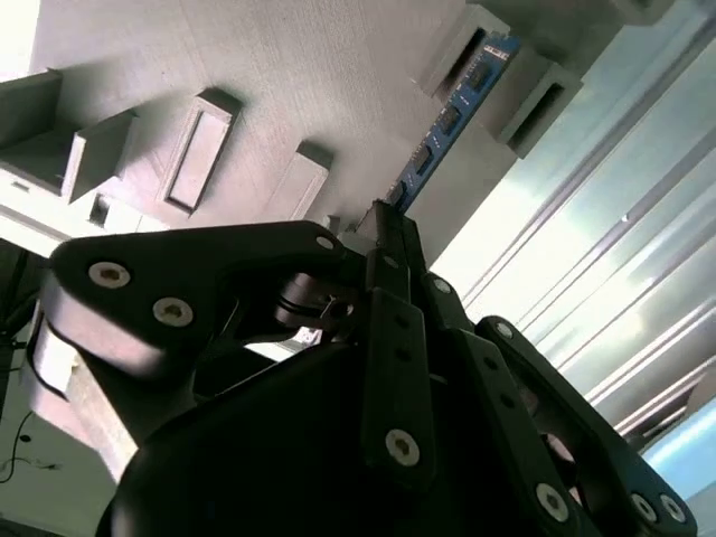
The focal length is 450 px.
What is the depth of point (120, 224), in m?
0.238
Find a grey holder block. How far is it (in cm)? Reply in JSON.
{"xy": [215, 111], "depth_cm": 18.6}
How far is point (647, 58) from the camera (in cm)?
18.6
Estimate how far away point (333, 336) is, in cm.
10.9
